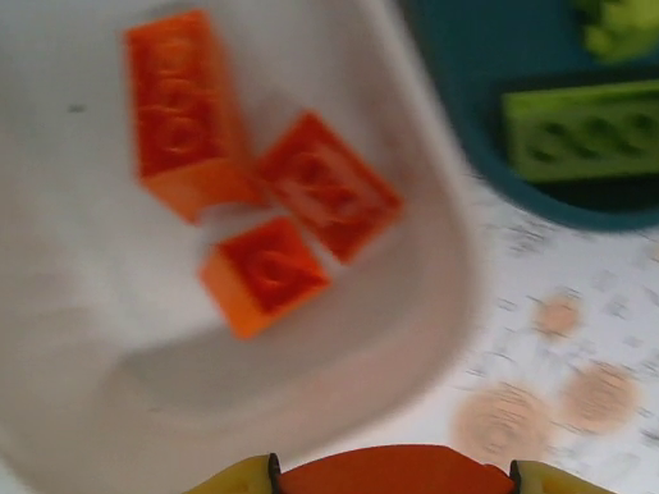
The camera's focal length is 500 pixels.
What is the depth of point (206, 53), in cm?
17.6
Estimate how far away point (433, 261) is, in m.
0.20
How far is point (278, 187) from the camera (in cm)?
17.9
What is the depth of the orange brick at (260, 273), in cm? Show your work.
Real size ~ 3.8 cm
Opposite edges: (217, 301), (305, 245)
Size in pixels = sqrt((305 - 217)**2 + (301 - 245)**2) = 104 px
Depth = focal length * real size / size in pixels = 500 * 3.8 / 104 = 18.3 cm
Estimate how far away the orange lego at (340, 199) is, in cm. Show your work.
Real size ~ 4.8 cm
Opposite edges: (281, 140), (376, 235)
Size in pixels = sqrt((376 - 281)**2 + (235 - 140)**2) = 134 px
Depth = focal length * real size / size in pixels = 500 * 4.8 / 134 = 17.9 cm
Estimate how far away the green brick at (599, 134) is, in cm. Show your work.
Real size ~ 3.2 cm
Opposite edges: (596, 86), (603, 176)
Size in pixels = sqrt((603 - 596)**2 + (176 - 86)**2) = 90 px
Depth = focal length * real size / size in pixels = 500 * 3.2 / 90 = 17.8 cm
